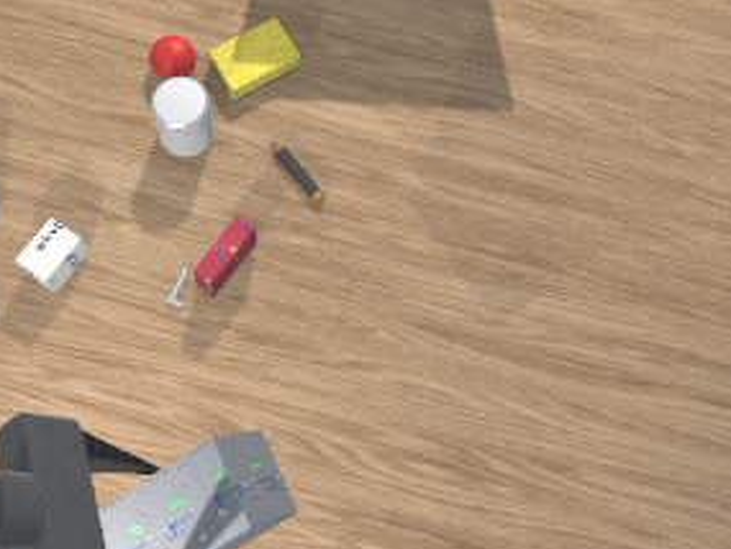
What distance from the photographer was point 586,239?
55.87 inches

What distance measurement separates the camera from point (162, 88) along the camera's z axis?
4.294 ft

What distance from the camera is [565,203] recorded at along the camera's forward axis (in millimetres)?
1430

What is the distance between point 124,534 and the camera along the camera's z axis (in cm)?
92.4

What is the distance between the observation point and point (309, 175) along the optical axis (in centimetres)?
139.8

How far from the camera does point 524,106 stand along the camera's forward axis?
1.463 meters
